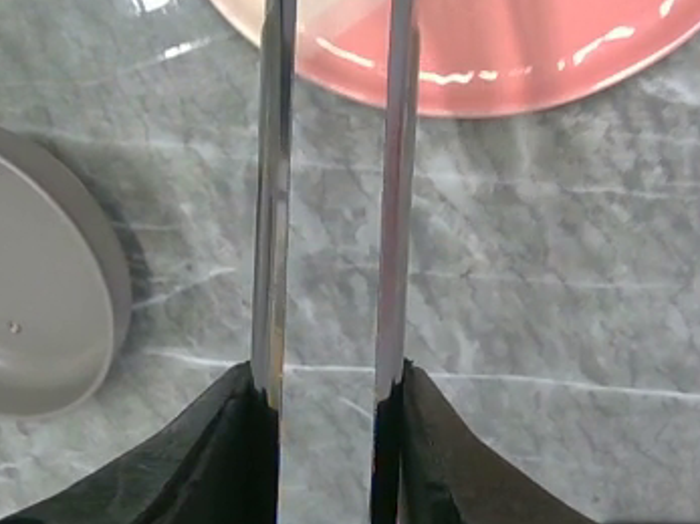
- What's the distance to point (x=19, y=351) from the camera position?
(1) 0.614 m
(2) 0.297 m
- 2
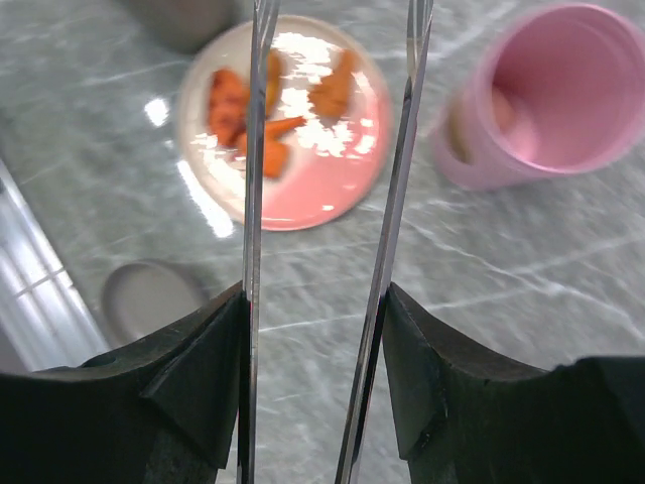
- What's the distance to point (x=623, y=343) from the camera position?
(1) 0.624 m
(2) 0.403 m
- 2
